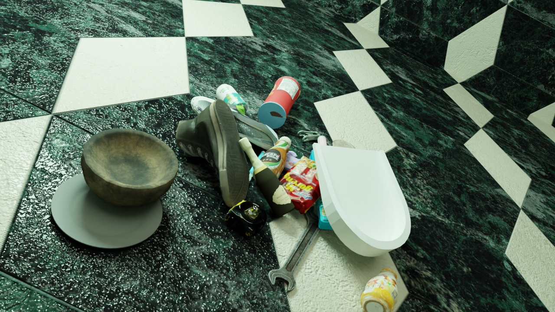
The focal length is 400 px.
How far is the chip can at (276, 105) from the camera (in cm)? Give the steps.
Edges: (293, 77), (267, 125)
True size across the line of sight ≈ 16.4 cm
Apparent size = sqrt((293 - 267)^2 + (125 - 77)^2) = 55 px
Depth = focal length * true size / apparent size = 400 * 16.4 / 55 = 119.3 cm
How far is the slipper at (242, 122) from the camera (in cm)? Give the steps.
Edges: (191, 100), (276, 142)
True size across the line of sight ≈ 23.8 cm
Apparent size = sqrt((276 - 191)^2 + (142 - 100)^2) = 95 px
Depth = focal length * true size / apparent size = 400 * 23.8 / 95 = 100.2 cm
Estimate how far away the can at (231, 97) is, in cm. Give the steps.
Edges: (217, 88), (246, 108)
True size across the line of sight ≈ 10.0 cm
Apparent size = sqrt((246 - 217)^2 + (108 - 88)^2) = 35 px
Depth = focal length * true size / apparent size = 400 * 10.0 / 35 = 114.3 cm
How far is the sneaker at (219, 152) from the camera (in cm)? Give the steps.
Edges: (195, 116), (245, 198)
True size across the line of sight ≈ 20.6 cm
Apparent size = sqrt((245 - 195)^2 + (198 - 116)^2) = 96 px
Depth = focal length * true size / apparent size = 400 * 20.6 / 96 = 85.8 cm
